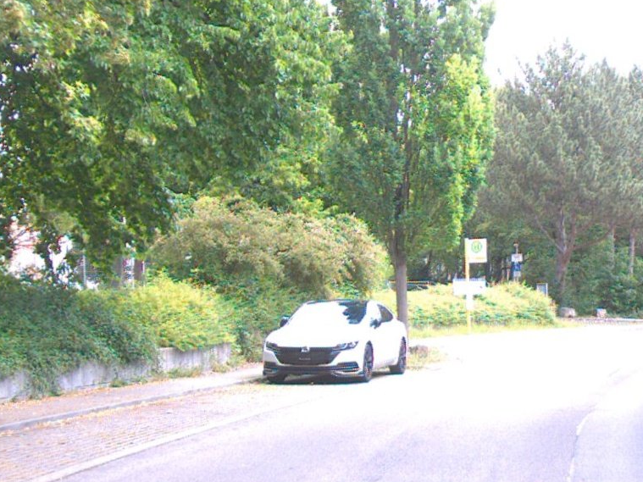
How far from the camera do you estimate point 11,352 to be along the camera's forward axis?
19188 mm

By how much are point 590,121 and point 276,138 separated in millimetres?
50363

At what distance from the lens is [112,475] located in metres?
11.8

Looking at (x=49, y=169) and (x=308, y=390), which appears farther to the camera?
(x=49, y=169)

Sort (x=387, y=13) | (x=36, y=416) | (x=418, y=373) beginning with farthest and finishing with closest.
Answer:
(x=387, y=13) > (x=418, y=373) > (x=36, y=416)

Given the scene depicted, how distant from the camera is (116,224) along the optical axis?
25.2 metres

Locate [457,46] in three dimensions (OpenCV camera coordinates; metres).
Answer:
(3.00, -4.10, 30.31)

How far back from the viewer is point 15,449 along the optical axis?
1365cm

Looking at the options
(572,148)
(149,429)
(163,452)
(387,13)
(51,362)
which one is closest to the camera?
(163,452)

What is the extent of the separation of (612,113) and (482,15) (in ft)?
138

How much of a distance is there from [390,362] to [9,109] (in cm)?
803

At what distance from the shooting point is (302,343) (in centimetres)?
2371

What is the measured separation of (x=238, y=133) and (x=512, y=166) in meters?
50.4

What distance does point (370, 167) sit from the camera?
29.9 meters

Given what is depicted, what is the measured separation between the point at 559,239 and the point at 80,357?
189 feet

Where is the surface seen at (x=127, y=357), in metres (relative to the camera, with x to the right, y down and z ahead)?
(-3.13, 1.81, 22.51)

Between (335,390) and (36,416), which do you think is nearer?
(36,416)

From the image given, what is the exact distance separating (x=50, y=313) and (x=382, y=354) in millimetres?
6574

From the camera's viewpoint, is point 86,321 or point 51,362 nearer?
point 51,362

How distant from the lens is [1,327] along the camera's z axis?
20076mm

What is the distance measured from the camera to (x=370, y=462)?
12.8 meters

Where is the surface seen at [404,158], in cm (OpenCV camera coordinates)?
(183, -171, 3003)

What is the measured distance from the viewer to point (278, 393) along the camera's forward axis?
21.2 meters
